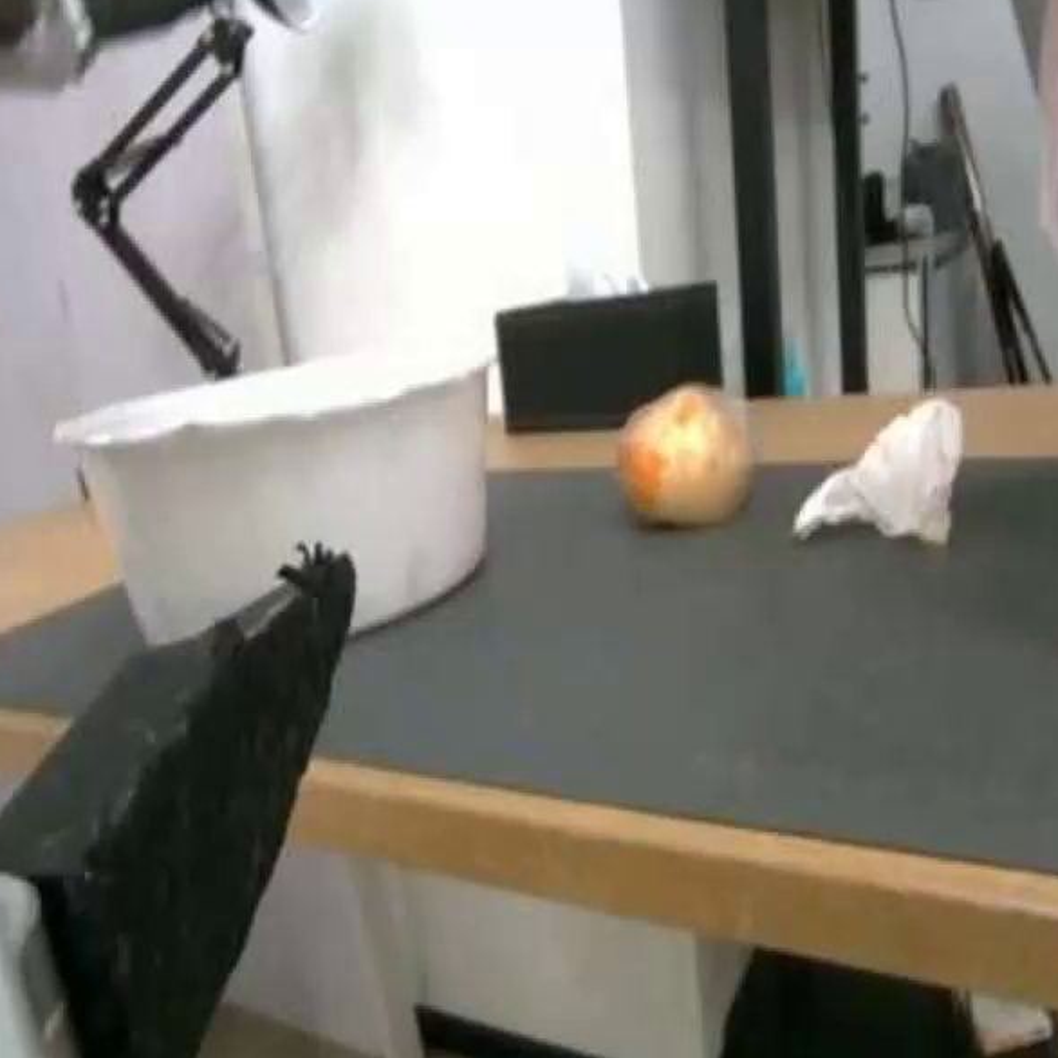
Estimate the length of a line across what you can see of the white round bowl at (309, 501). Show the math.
Actual size ≈ 18.8 cm
Endpoints: (111, 539), (484, 468)
Size in pixels = √((484 - 111)² + (539 - 468)²) = 380 px
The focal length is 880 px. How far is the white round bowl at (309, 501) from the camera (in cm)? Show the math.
Distance from the camera = focal length × actual size / size in pixels = 880 × 18.8 / 380 = 43.5 cm
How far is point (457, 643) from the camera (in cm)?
44.4
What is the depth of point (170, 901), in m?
0.081
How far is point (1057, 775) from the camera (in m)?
0.281
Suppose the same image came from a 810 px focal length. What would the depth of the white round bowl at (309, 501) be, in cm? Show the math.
Distance from the camera = focal length × actual size / size in pixels = 810 × 18.8 / 380 = 40.1 cm
